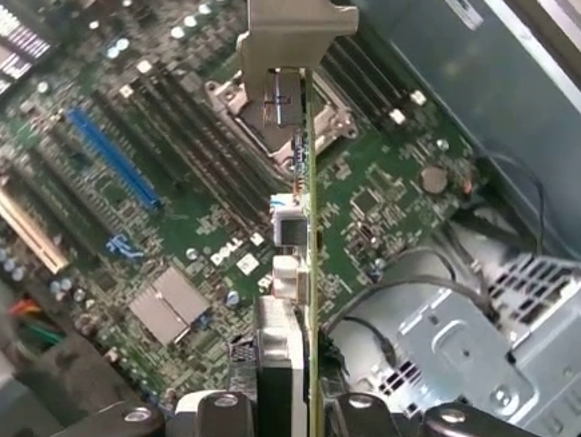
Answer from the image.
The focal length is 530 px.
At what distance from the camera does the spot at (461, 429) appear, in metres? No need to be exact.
0.10 metres or so.
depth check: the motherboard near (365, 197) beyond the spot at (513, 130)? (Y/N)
Y
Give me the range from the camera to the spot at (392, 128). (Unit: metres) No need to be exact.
0.39 metres.
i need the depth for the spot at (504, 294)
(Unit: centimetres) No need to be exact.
Estimated at 40 centimetres.
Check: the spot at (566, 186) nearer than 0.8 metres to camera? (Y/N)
Y
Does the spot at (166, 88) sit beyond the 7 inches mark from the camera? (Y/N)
Y
